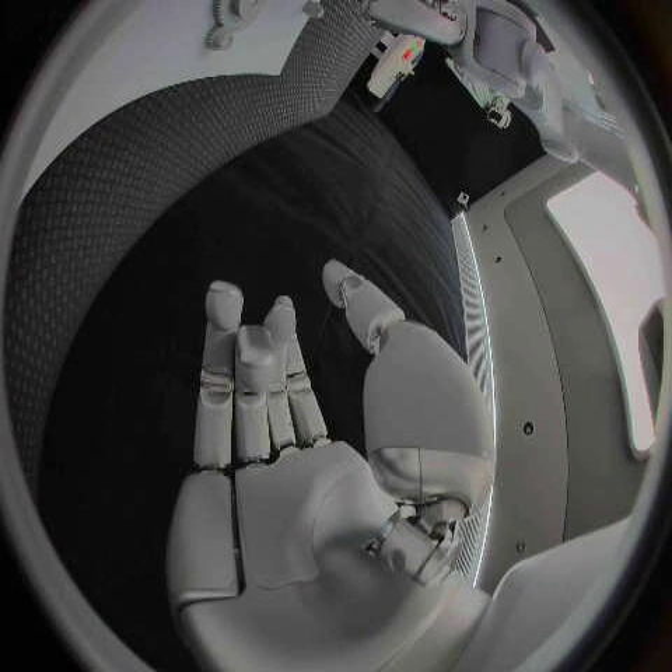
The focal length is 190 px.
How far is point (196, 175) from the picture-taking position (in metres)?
0.194
